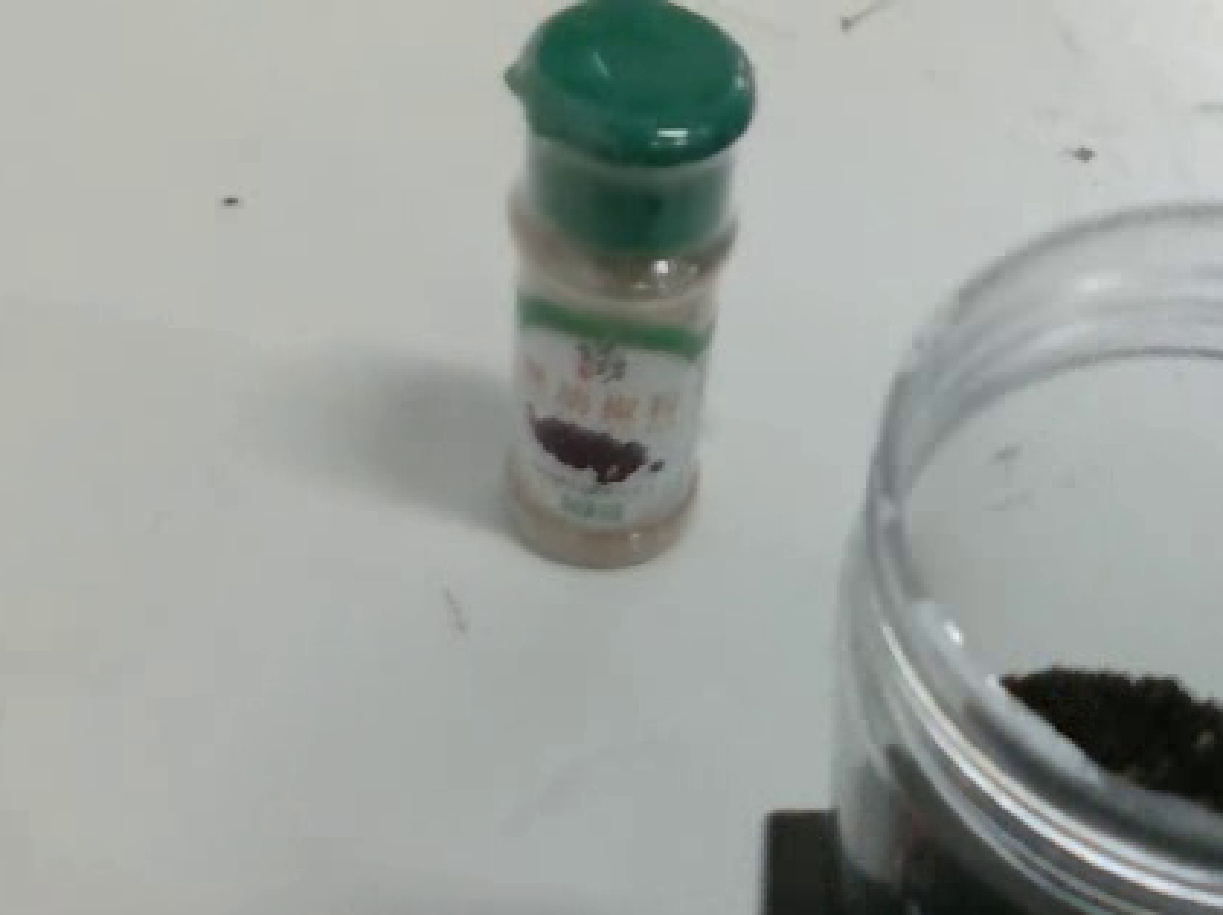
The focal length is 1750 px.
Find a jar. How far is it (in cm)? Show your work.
Location: (634, 88)
Edges: (518, 283), (716, 283)
Span in the image = 716 − 518 = 198 px
Physical span ≈ 3.3 cm
Depth = focal length × physical span / span in the image = 1750 × 3.3 / 198 = 29.2 cm
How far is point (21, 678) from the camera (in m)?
0.314
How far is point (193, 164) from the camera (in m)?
0.392
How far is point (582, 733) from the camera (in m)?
0.322
